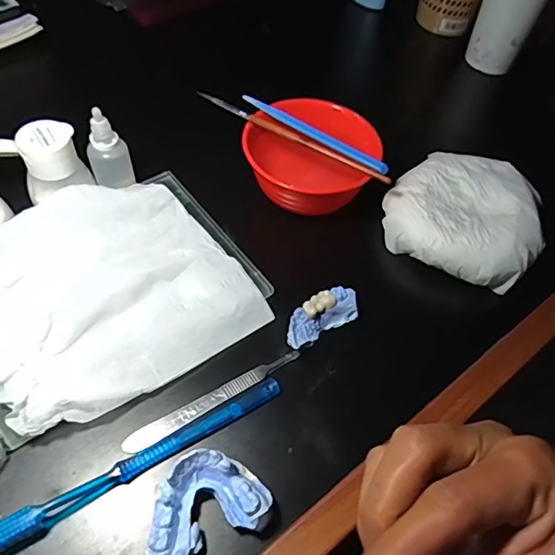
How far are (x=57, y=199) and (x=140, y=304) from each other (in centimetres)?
10.9

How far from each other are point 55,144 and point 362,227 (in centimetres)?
24.5

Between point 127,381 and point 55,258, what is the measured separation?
0.109m

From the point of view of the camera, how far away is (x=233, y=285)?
1.171 feet

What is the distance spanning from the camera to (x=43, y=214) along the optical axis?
1.208 ft

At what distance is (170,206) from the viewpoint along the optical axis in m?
0.386

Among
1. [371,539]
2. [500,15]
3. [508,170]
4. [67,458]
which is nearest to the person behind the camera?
[371,539]

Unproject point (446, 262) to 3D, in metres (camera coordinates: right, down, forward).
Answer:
(0.130, -0.011, 0.375)

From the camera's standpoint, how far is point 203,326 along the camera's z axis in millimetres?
342

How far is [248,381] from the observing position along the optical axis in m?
0.330

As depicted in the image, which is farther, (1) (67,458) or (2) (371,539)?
(1) (67,458)

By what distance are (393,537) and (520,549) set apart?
0.052 meters

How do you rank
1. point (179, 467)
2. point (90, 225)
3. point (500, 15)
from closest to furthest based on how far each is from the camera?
point (179, 467), point (90, 225), point (500, 15)

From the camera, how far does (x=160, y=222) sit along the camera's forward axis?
38.3cm

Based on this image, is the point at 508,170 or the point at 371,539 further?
the point at 508,170

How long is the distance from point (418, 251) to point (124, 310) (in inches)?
8.77

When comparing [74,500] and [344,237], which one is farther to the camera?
[344,237]

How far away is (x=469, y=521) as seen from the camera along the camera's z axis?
167mm

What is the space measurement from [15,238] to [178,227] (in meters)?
0.113

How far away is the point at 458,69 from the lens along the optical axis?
617 millimetres

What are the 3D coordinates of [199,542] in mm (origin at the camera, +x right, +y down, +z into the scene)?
(-43, 145, 264)

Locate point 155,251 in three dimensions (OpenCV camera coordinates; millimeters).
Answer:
(-90, -18, 369)

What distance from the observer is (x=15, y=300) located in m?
0.333
